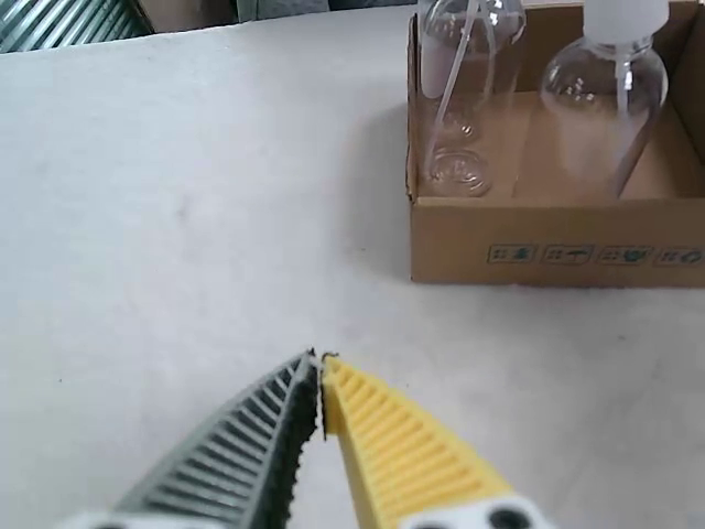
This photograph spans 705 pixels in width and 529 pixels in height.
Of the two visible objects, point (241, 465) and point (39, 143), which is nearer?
point (241, 465)

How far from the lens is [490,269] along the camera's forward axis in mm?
227

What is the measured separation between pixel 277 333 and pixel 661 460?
0.523ft

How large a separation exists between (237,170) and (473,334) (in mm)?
177

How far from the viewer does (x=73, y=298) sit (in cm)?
25.7

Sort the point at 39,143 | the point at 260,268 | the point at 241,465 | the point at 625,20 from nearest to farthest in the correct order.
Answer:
the point at 241,465 < the point at 625,20 < the point at 260,268 < the point at 39,143

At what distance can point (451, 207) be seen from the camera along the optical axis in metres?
0.20

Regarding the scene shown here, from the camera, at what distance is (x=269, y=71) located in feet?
1.24

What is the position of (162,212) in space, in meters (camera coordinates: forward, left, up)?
(0.291, 0.111, 0.031)

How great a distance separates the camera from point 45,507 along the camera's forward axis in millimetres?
192

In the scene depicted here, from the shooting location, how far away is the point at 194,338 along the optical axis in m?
0.23

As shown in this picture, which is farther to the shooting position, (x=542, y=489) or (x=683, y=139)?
(x=683, y=139)

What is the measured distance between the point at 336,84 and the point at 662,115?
0.683 feet

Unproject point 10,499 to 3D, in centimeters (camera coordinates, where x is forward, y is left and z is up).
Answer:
(19.5, 13.5, -9.2)

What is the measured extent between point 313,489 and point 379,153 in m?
0.19

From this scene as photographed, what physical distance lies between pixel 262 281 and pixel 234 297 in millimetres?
16

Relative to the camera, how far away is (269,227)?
27.4cm

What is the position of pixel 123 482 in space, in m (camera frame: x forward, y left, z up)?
(0.196, 0.090, -0.085)

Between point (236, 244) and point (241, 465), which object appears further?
point (236, 244)

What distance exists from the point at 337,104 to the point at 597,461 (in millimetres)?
260

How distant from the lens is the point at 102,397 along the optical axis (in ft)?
0.72

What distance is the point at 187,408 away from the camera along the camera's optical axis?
21.2cm

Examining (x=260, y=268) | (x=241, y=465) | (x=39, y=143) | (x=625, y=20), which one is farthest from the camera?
(x=39, y=143)
